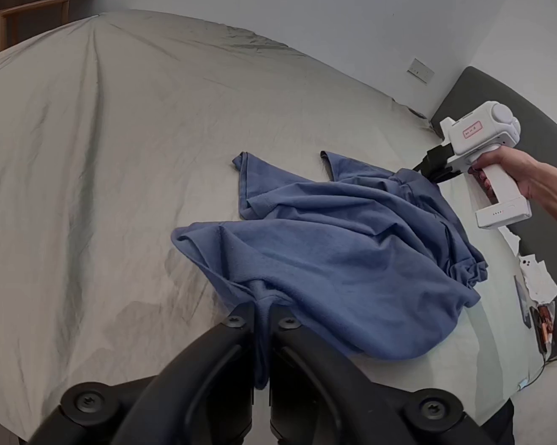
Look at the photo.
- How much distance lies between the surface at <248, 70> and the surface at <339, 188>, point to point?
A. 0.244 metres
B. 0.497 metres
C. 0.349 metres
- B. 0.497 metres
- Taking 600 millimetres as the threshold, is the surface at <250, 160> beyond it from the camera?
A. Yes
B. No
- B. No
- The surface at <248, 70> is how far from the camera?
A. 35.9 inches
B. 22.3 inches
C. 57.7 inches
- B. 22.3 inches
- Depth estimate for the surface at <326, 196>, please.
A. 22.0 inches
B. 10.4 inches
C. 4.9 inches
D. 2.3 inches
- B. 10.4 inches
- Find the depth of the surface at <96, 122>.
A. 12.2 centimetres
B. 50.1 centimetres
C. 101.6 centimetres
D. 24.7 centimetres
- D. 24.7 centimetres
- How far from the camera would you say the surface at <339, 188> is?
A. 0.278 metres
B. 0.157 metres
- A. 0.278 metres
